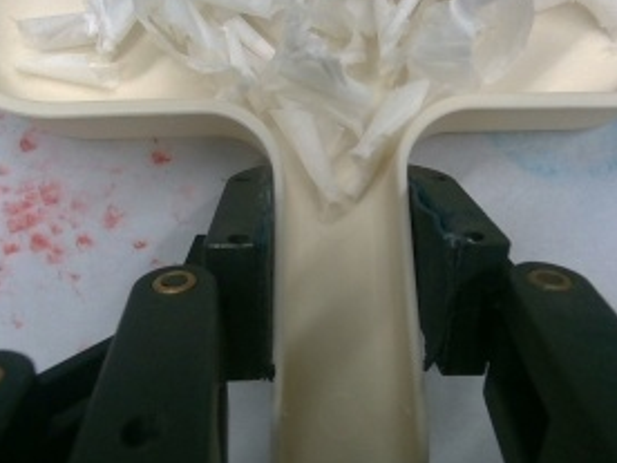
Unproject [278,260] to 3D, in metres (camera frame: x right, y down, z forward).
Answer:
(-0.006, 0.006, 0.092)

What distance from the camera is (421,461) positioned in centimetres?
8.8

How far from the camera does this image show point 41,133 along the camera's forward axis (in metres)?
0.118

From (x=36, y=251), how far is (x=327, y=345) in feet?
0.232

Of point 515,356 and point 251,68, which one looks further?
point 251,68

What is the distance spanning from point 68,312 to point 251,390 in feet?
0.153

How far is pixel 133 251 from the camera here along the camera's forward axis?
0.112 m

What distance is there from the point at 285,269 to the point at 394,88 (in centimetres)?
4.3

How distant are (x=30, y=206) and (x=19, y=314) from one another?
25 mm

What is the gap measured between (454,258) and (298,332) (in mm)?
38

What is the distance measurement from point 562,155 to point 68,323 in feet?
0.394

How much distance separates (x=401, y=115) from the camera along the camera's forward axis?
9.7 centimetres

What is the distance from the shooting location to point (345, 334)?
0.324 feet

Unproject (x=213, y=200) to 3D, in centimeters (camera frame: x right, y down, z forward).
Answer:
(-2.2, -0.7, 11.3)

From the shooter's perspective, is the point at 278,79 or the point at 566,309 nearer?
the point at 566,309

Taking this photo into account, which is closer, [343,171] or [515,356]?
[515,356]

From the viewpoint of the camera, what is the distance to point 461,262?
7.3cm

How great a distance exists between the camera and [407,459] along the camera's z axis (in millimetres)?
93

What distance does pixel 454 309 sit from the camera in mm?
75

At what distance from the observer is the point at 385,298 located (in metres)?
0.101

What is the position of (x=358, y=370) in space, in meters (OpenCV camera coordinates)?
(0.010, 0.028, 0.097)
